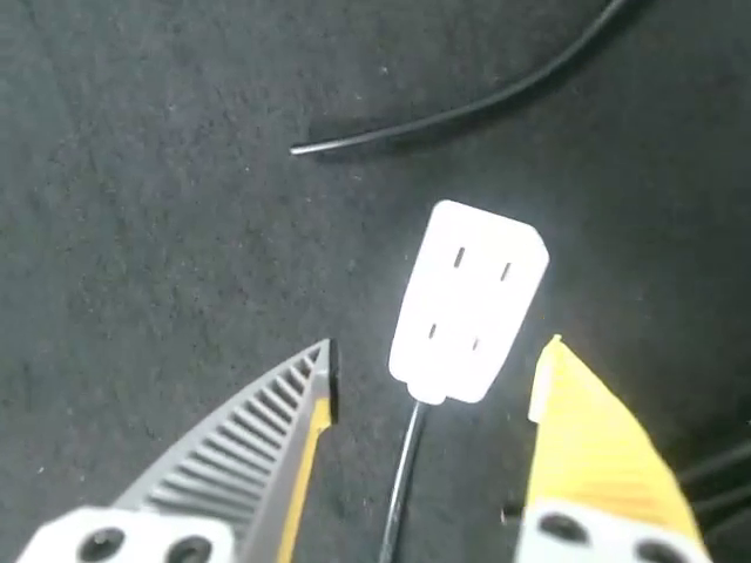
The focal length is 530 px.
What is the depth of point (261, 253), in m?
0.162
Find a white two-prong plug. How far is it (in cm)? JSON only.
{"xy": [481, 263], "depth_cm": 15.2}
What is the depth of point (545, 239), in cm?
15.2
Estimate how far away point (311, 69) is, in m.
0.150
